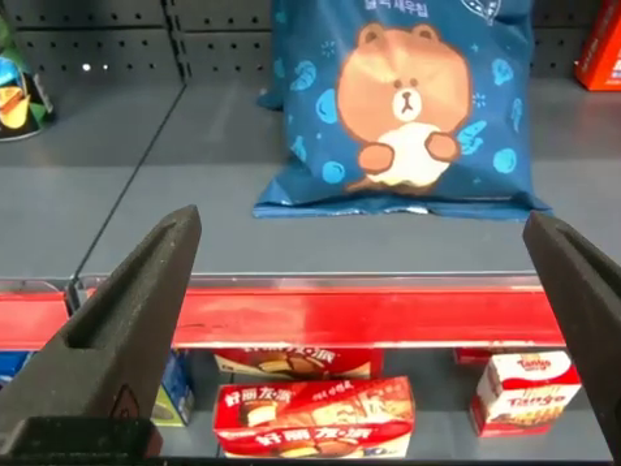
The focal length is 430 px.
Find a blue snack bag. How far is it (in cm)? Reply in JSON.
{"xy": [405, 80], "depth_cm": 25.4}
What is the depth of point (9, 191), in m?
0.34
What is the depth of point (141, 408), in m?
0.08
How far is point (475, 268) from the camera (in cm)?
27.8
